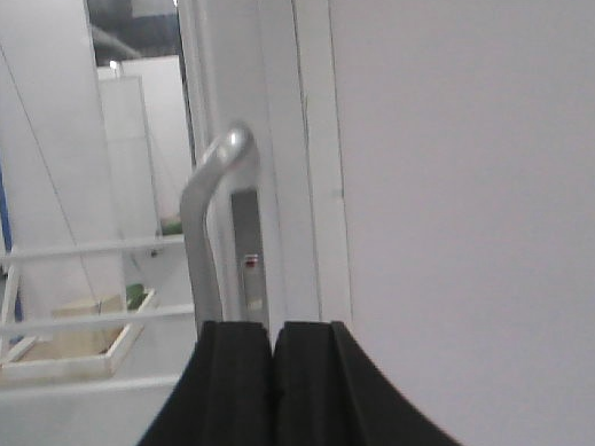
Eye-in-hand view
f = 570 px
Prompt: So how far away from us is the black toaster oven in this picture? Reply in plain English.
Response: No black toaster oven in view, so I can't say.

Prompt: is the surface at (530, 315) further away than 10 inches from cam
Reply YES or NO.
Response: YES

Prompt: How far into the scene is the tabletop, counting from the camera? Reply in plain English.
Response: The camera can't see the tabletop from here.

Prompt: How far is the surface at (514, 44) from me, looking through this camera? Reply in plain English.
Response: Measured from the camera, the surface at (514, 44) is 20.1 inches away.

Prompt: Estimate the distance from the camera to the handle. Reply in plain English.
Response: In camera coordinates, the handle has a depth of 18.1 inches.

